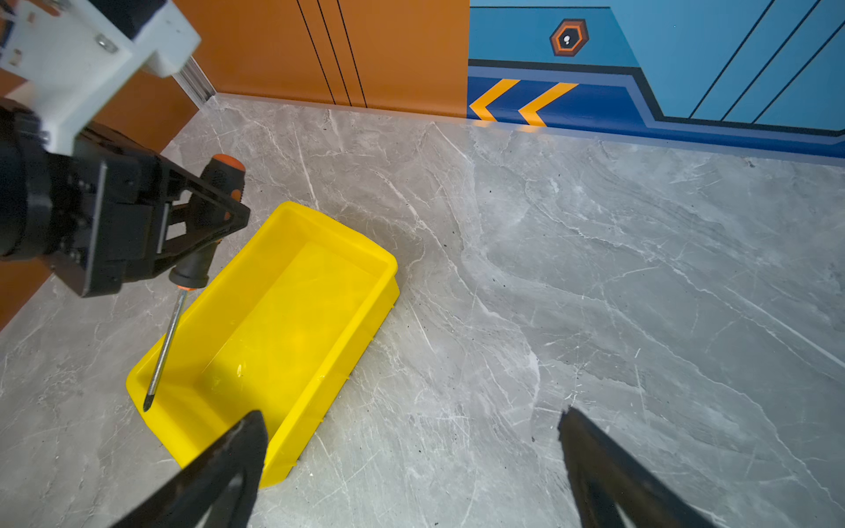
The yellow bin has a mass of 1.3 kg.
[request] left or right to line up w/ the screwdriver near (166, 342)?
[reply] Left.
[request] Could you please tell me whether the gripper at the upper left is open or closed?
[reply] Closed around a screwdriver handle
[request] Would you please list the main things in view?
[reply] Screwdriver, yellow bin, robot grippers, grey marbled surface, painted panels
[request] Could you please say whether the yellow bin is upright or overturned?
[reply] Upright
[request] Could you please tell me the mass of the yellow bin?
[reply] The yellow bin has a mass of 1.3 kg.
